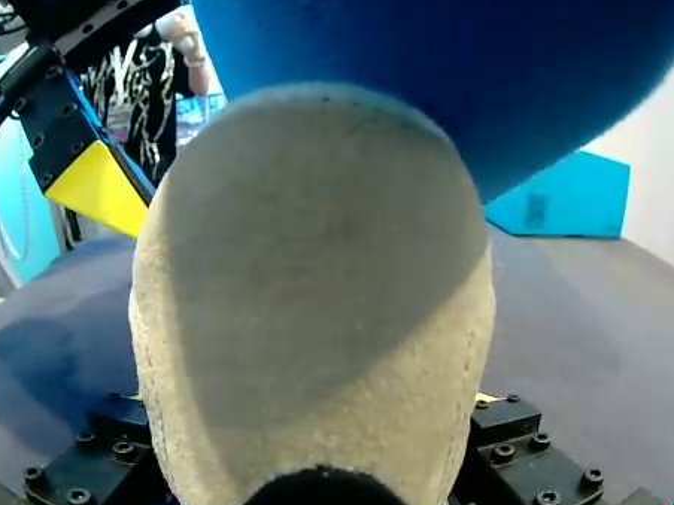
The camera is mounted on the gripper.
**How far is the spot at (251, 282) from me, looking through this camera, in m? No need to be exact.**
About 0.05 meters.

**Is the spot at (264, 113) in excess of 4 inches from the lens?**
No.

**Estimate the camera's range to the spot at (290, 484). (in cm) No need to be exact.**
About 4 centimeters.

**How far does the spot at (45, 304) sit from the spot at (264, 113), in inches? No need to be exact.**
About 13 inches.

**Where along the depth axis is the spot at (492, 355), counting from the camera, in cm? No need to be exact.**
About 17 centimeters.

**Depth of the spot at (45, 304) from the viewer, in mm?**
About 204 millimeters.

